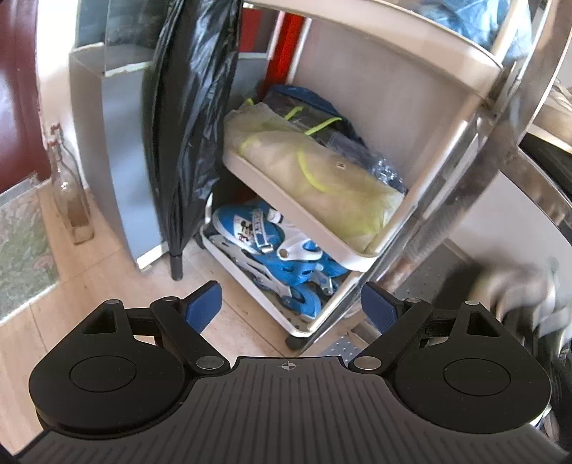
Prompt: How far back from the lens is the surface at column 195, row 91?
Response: 30.7 centimetres

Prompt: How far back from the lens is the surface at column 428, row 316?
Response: 8.3 centimetres

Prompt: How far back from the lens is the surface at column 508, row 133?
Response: 11.8 centimetres

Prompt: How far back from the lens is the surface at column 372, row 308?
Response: 12.1 centimetres

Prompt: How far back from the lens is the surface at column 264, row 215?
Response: 52.9 centimetres

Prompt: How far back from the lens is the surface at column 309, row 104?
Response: 48.3 centimetres

